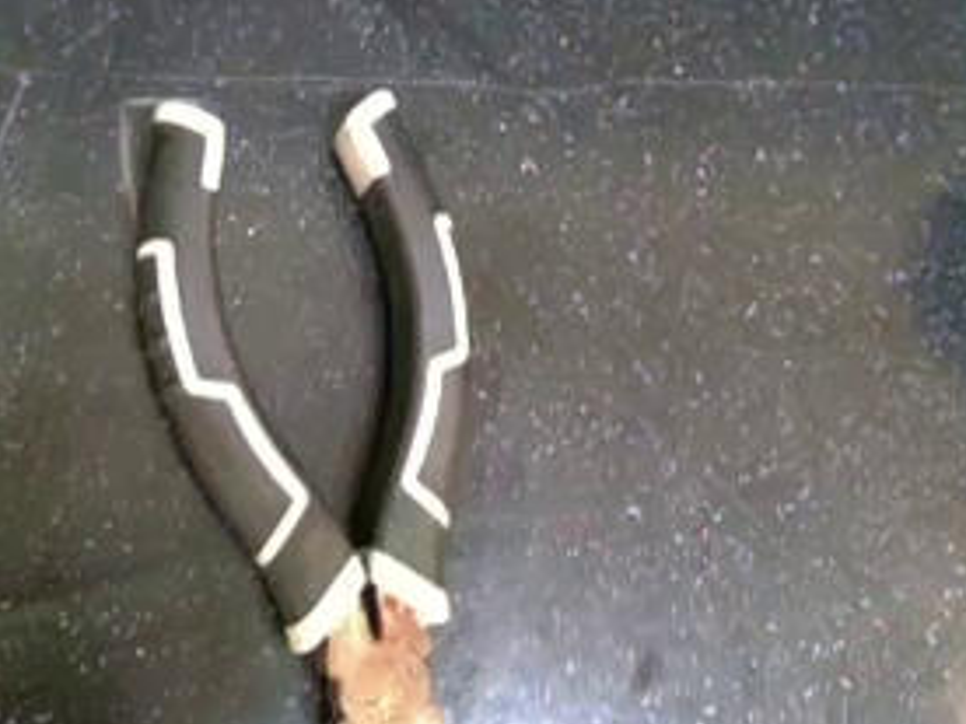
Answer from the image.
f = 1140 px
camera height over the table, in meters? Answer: 0.205 m
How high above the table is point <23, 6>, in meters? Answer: 0.000 m
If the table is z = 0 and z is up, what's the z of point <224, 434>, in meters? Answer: 0.015 m
